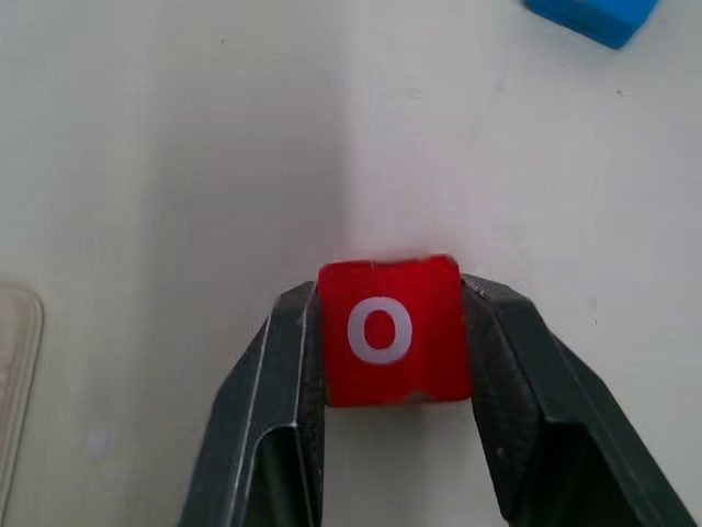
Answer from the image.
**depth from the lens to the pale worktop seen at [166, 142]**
12 cm.

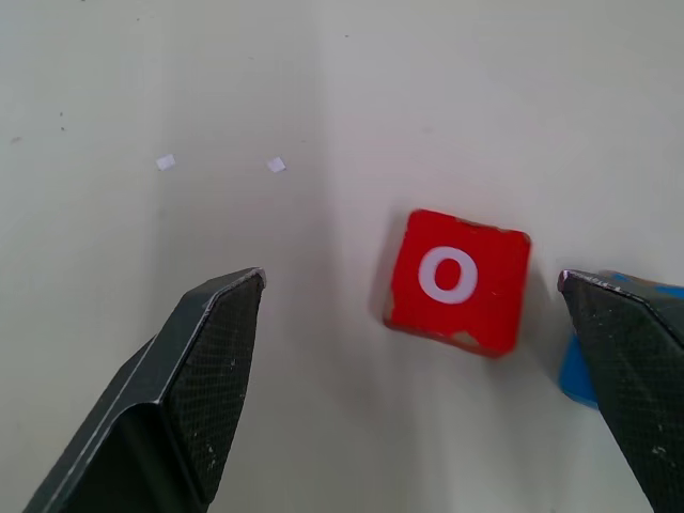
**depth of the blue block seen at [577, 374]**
10 cm.

